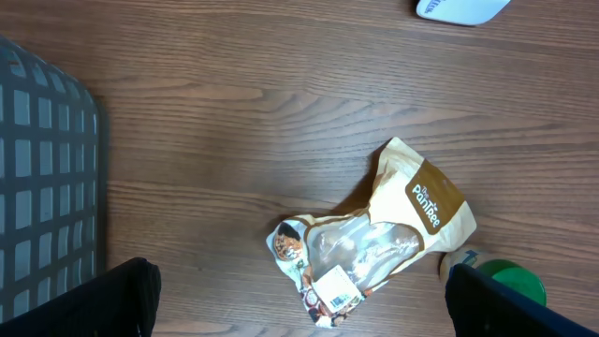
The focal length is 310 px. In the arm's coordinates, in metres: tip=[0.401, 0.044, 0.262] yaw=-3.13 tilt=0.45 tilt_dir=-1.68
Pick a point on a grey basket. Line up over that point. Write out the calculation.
Grey basket: at (47, 187)
Going straight down, the gripper lands at: (287, 195)
Error right in the picture ~ -0.188 m
Error up in the picture ~ 0.016 m
Picture right, in the arm's axes = (cos(yaw), sin(yaw)) = (cos(-3.13), sin(-3.13)) = (-1.000, -0.012)
Picture up, in the arm's axes = (-sin(yaw), cos(yaw)) = (0.012, -1.000)
Move = error right * picture right + error up * picture up = -0.188 * (-1.000, -0.012) + 0.016 * (0.012, -1.000) = (0.188, -0.014) m
Target = tip + move = (0.401, 0.044) + (0.188, -0.014) = (0.589, 0.030) m
Distance to move = sqrt(0.188**2 + (-0.014)**2) = 0.189 m
Lined up before moving (within 0.02 m)? 0.189 >= 0.02, so no
